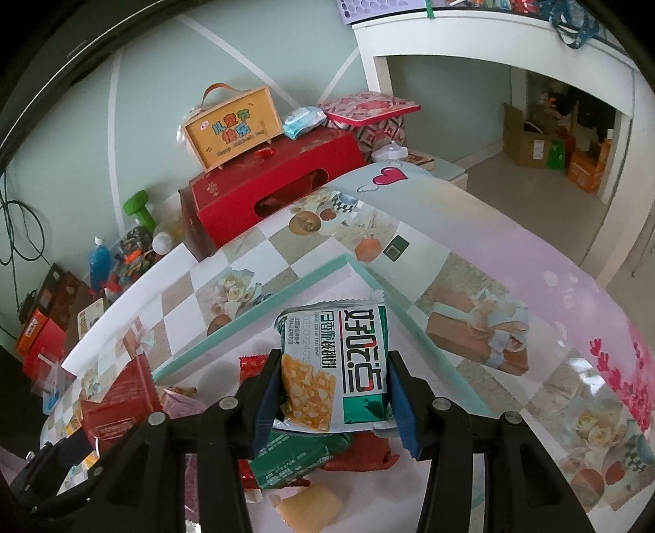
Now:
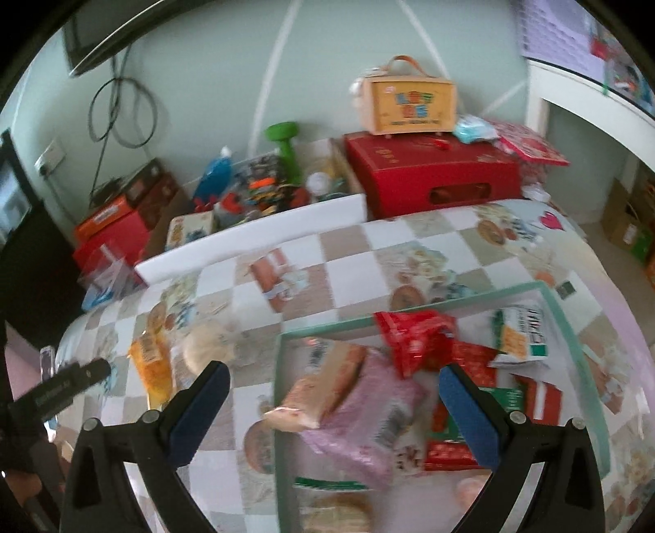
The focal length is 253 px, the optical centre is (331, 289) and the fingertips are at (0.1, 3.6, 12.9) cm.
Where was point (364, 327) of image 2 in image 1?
[182, 367]
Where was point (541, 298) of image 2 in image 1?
[352, 272]
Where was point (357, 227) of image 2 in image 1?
[189, 273]
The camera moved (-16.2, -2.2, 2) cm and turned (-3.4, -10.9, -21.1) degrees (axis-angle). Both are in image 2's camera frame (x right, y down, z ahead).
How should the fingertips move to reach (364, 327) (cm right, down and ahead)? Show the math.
Same point in image 1: (182, 367)
Lens distortion: too large to triangulate
Depth by eye ≈ 23.3 cm
Right of the camera = (x − centre x) × depth ÷ focal length = (364 − 331) × 23.3 ÷ 253 = 3.0 cm
Down from the camera = (y − centre y) × depth ÷ focal length = (327 − 289) × 23.3 ÷ 253 = 3.5 cm
Offset = (right, down, depth) − fingertips = (3.0, 3.5, 23.3) − (0.1, 3.6, 12.9) = (2.9, -0.1, 10.4) cm
Between the fingers? no
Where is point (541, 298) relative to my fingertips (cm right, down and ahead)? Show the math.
Same point in image 1: (352, 272)
Lens distortion: too large to triangulate
Depth by eye ≈ 21.1 cm
Right of the camera ≈ 23.6 cm
Down from the camera ≈ 1.0 cm
Offset = (right, down, depth) − fingertips = (23.6, 1.0, 21.1) − (0.1, 3.6, 12.9) = (23.5, -2.6, 8.2) cm
Between the fingers? no
